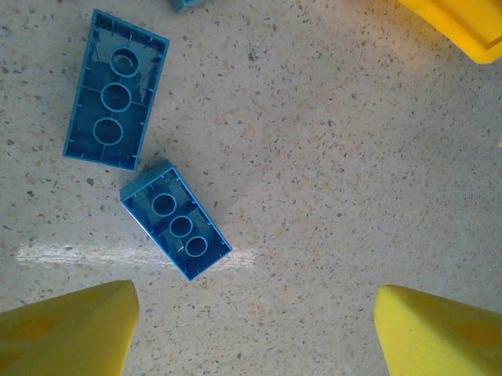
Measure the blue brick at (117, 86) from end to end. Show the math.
Physical size ~ 6.3 cm
Edges: (100, 163), (132, 24)
Size in pixels = sqrt((132 - 100)**2 + (163 - 24)**2) = 143 px
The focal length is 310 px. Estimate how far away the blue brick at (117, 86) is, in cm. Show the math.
Distance from the camera = focal length * physical size / size in pixels = 310 * 6.3 / 143 = 13.7 cm
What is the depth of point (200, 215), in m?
0.18
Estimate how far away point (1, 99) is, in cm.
13.8
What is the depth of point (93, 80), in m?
0.13
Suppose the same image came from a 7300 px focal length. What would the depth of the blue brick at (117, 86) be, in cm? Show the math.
Distance from the camera = focal length * physical size / size in pixels = 7300 * 6.3 / 143 = 321.6 cm
